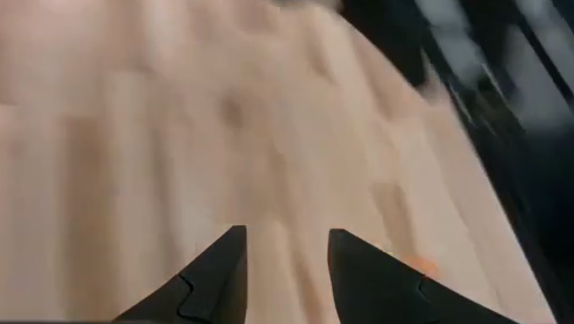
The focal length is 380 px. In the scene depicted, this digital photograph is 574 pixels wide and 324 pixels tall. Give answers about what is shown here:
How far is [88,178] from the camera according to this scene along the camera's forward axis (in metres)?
0.30

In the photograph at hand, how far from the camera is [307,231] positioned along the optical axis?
33.0 centimetres

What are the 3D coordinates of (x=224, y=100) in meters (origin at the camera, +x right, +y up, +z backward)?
(-0.062, 0.059, -0.371)

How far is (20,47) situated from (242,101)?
0.21m

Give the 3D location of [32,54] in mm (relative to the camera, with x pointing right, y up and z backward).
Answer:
(-238, 101, -341)

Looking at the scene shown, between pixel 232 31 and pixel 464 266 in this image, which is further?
pixel 232 31

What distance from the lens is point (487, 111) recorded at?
0.46 meters

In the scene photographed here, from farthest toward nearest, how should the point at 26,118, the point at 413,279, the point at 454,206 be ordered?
1. the point at 454,206
2. the point at 26,118
3. the point at 413,279

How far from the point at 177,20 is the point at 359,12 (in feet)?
0.80

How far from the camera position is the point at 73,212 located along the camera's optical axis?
0.937 feet

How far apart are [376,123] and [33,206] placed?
0.33 meters

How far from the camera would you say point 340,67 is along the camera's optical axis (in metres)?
0.43

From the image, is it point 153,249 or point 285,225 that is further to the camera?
point 285,225

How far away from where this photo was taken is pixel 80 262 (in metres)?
0.27

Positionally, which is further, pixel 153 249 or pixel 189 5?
pixel 189 5

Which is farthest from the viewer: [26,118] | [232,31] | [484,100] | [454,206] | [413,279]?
[484,100]

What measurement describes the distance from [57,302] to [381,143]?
32.0cm

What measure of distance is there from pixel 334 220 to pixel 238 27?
0.770ft

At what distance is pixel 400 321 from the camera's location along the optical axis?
65 millimetres

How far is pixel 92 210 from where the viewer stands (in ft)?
0.95

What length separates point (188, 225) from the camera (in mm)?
305

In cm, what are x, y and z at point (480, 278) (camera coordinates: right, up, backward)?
(17.4, -10.6, -35.2)

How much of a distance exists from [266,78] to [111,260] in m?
0.23
